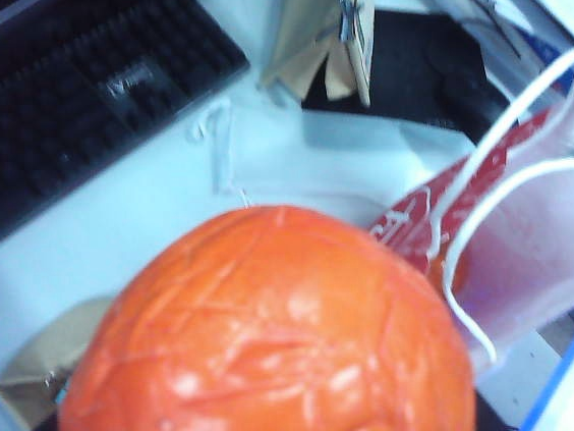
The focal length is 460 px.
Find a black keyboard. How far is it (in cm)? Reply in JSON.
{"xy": [137, 51], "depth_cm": 46.4}
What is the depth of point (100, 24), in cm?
45.9
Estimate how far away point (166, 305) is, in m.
0.073
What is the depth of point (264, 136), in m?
0.506
